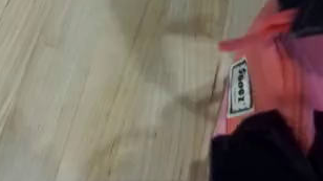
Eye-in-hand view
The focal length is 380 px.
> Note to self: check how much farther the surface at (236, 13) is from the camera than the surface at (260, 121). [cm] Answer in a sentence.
Depth-wise, the surface at (236, 13) exceeds the surface at (260, 121) by 13.0 centimetres.
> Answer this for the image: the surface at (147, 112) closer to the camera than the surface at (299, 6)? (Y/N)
N.
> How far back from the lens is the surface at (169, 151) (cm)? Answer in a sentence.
The camera is separated from the surface at (169, 151) by 26.0 centimetres.
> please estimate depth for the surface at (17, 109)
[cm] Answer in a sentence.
The surface at (17, 109) lies at roughly 28.1 centimetres from the camera.
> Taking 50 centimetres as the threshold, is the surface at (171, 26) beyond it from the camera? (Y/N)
N.
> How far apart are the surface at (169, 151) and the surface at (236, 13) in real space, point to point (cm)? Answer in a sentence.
The direct distance between the surface at (169, 151) and the surface at (236, 13) works out to 12.1 centimetres.
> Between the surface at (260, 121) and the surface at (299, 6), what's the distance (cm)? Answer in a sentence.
In the real scene, the surface at (260, 121) and the surface at (299, 6) are separated by 5.9 centimetres, point to point.
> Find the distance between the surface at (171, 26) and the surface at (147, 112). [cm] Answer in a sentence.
Taking depth into account, the surface at (171, 26) and the surface at (147, 112) are 7.2 centimetres apart.
